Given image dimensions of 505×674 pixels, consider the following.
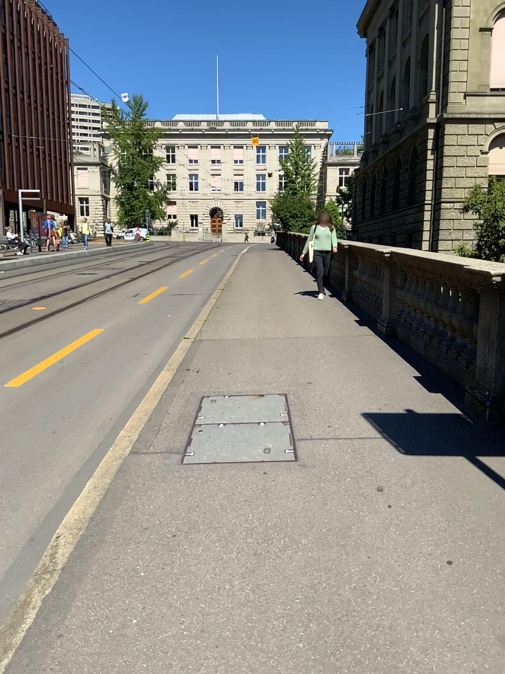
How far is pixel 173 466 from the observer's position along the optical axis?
3369 mm

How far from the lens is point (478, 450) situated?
3.46m

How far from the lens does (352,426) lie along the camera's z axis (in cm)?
395

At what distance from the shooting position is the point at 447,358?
4.95 m

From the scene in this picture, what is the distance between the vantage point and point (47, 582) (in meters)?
2.29

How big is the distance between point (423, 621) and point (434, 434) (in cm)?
193

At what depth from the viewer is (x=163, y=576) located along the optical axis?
7.52ft

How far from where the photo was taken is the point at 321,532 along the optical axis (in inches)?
102

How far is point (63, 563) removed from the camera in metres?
2.43

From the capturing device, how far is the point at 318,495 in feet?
9.68

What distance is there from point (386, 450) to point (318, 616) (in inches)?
64.6

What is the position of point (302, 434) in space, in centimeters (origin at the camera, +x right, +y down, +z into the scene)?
(33, 68, 381)

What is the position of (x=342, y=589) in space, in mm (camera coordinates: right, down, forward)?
(343, 989, 2172)

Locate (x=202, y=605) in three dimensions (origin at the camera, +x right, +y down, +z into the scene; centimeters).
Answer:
(-19, 102, 211)

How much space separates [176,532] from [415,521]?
1.13m

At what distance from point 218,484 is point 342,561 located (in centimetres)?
95
